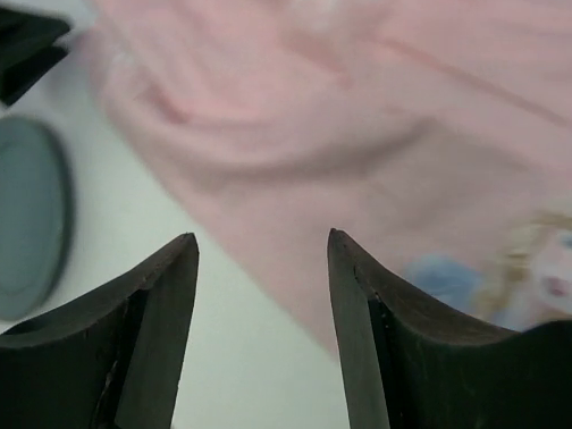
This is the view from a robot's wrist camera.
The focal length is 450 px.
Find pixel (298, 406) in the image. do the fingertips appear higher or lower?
higher
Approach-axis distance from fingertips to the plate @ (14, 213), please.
approx. 20.8 cm
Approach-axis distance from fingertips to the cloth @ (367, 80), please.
approx. 13.5 cm
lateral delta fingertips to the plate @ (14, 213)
28.2 cm to the left
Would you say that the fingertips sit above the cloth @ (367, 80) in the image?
no
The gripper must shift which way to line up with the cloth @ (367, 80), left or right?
right
